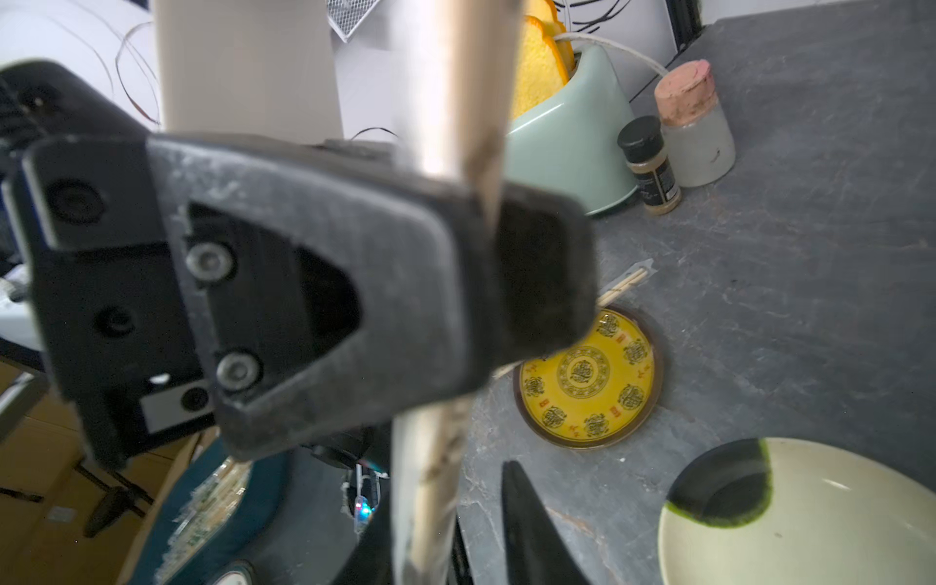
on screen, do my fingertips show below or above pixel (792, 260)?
below
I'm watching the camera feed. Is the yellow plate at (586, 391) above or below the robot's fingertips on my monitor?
above
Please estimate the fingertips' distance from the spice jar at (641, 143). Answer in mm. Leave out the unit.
357
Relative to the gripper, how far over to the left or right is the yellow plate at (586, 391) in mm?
right by 127
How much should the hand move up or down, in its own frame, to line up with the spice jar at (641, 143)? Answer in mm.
up by 65
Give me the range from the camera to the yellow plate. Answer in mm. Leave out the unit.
328
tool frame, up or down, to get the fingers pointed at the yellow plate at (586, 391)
down
